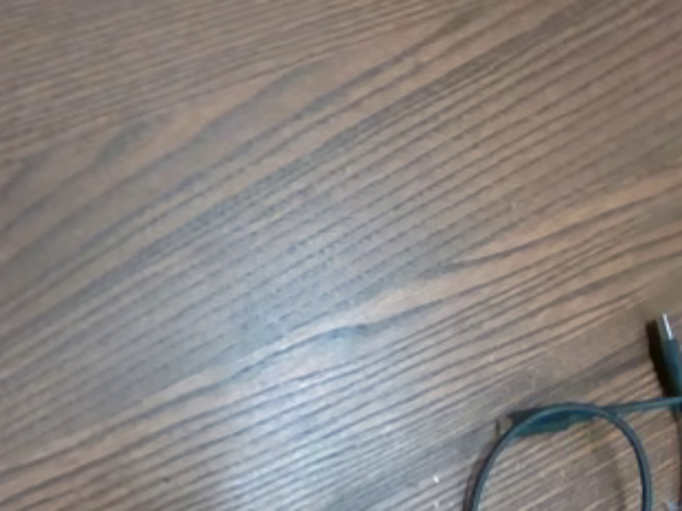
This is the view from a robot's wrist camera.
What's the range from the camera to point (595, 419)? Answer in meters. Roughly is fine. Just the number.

0.33

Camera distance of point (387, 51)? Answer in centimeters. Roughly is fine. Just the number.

37

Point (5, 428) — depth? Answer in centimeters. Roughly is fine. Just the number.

28

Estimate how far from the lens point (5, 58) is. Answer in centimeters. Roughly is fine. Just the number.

33

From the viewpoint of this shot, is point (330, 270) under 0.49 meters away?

yes

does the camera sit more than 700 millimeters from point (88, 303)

no

